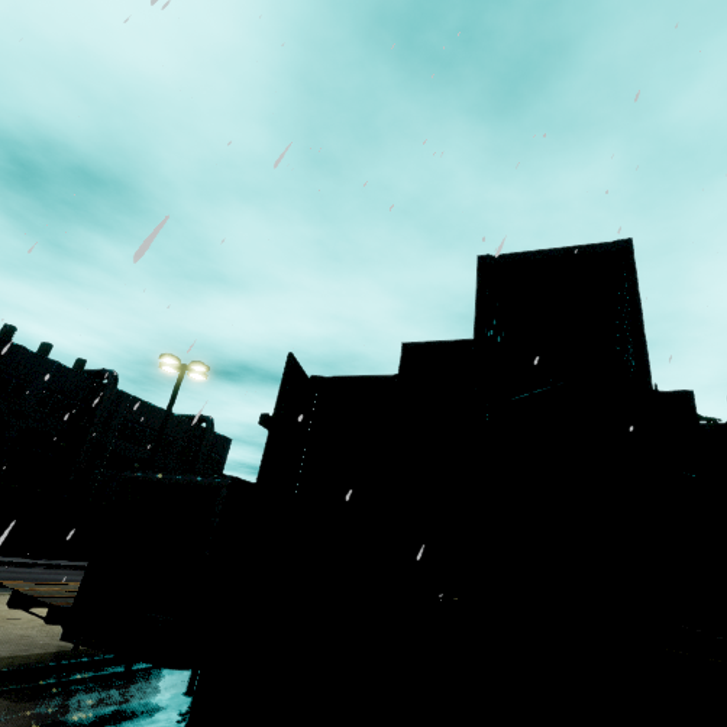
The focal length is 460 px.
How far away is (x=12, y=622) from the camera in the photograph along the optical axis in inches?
588

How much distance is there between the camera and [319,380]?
7240 mm

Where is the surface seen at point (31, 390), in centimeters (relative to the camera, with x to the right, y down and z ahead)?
(-2692, 187, 3994)

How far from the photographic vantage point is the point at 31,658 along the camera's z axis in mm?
11313

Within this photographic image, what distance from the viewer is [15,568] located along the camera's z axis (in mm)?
33623

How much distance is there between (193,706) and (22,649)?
826 cm

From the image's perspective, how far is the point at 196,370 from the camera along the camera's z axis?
867 inches

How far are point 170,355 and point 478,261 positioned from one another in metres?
16.8

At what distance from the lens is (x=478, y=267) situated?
26.5ft

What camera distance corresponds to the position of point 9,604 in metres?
10.8

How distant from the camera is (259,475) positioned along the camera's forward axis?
5580 mm

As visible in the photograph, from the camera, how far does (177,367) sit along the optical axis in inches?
877

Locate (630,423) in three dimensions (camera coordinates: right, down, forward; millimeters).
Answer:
(3072, 666, 5193)

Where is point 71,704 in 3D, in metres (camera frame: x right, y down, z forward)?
(-5.44, 6.31, 9.60)
